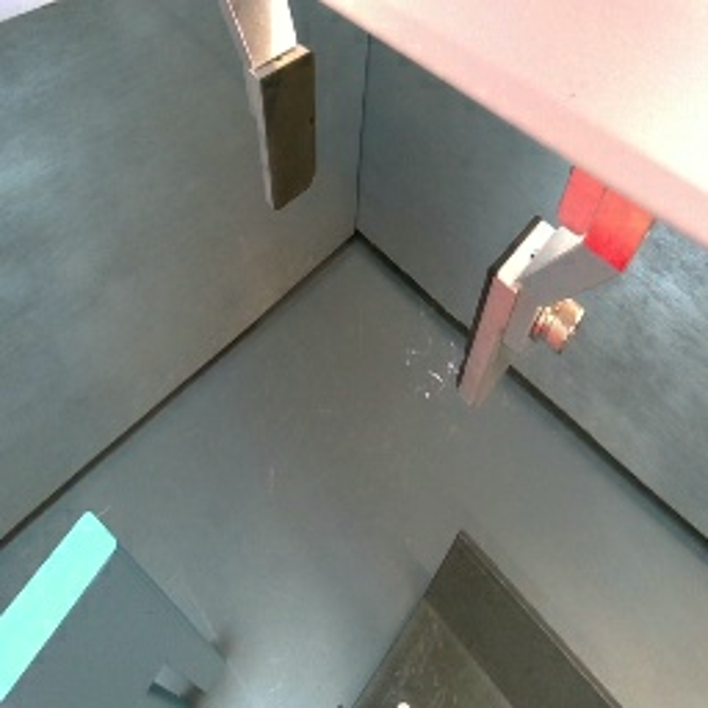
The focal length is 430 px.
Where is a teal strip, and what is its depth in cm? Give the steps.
Position in the image: (56, 604)
Edges: (23, 590), (61, 618)
Span in pixels = sqrt((61 - 23)**2 + (618 - 590)**2) = 47 px
Actual span ~ 1.4 cm
Distance from the camera = focal length * actual span / span in pixels = 430 * 1.4 / 47 = 12.8 cm
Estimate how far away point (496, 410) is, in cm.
33.0
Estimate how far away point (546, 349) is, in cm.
32.8
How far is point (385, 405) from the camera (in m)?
0.333
